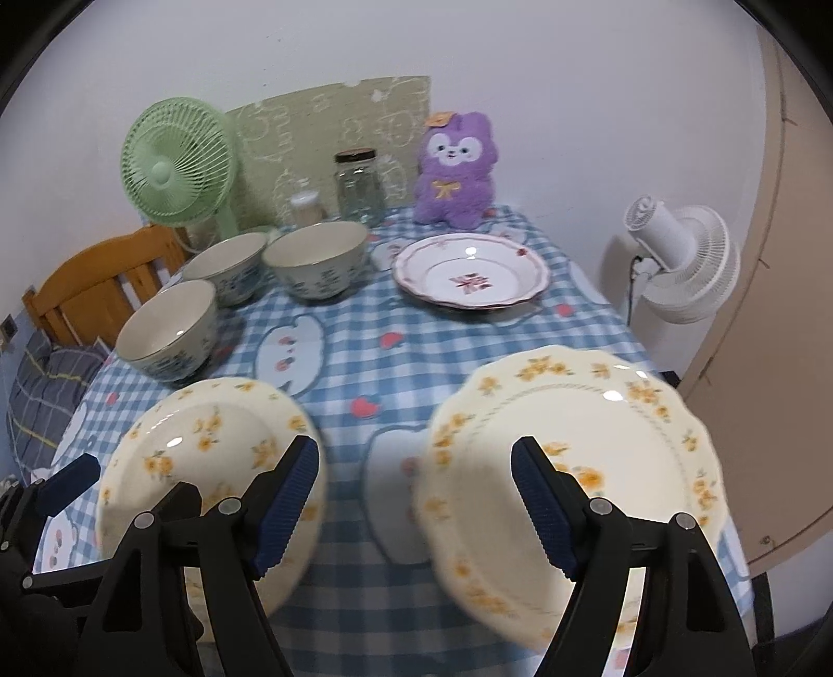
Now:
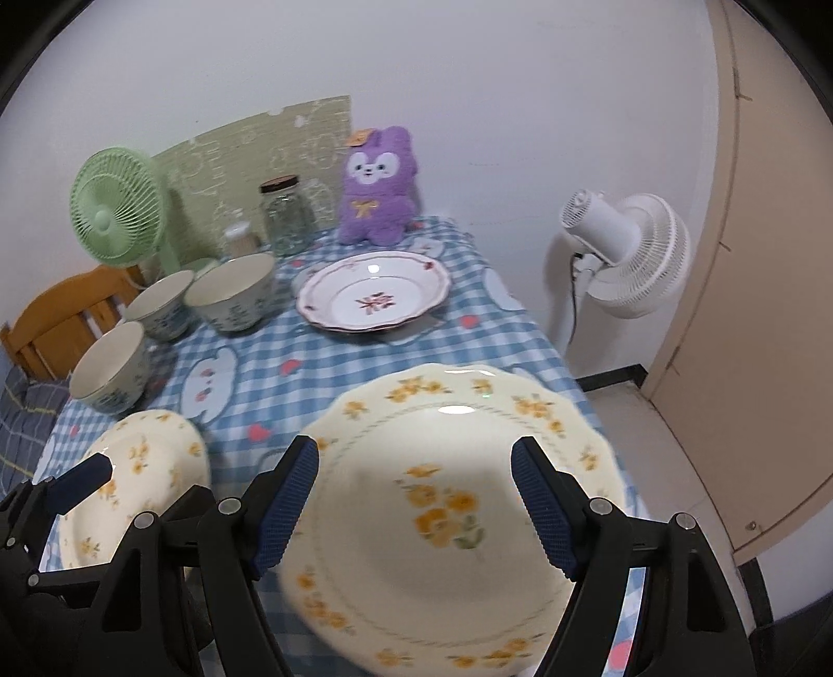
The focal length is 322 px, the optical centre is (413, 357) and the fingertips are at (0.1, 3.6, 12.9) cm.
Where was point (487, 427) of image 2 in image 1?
[606, 410]
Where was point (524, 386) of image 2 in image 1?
[635, 373]
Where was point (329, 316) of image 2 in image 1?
[427, 291]
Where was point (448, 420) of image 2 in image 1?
[572, 400]
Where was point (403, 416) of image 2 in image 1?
[531, 395]
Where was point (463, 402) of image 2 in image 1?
[584, 384]
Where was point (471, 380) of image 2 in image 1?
[592, 364]
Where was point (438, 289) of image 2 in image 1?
[537, 275]
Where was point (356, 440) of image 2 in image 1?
[489, 417]
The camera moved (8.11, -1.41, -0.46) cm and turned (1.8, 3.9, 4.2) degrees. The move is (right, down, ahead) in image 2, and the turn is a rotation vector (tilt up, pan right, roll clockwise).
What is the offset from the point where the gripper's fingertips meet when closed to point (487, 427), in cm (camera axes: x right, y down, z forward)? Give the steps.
In image 1: (606, 410)
Lens distortion: too large to triangulate
Depth ≈ 22.7 cm
Right of the camera ≈ 5.4 cm
Down from the camera ≈ 5.1 cm
Offset = (right, down, depth) - fingertips = (5.4, 5.1, 22.7) - (0.1, 3.6, 12.9) = (5.3, 1.5, 9.8) cm
Would closing now pinch that exact spot? no
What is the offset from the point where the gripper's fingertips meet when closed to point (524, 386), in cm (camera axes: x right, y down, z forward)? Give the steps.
In image 1: (635, 373)
Lens distortion: too large to triangulate
Depth ≈ 22.5 cm
Right of the camera ≈ 8.1 cm
Down from the camera ≈ 2.1 cm
Offset = (right, down, depth) - fingertips = (8.1, 2.1, 22.5) - (0.1, 3.6, 12.9) = (8.0, -1.5, 9.6) cm
Would closing now pinch that exact spot? no
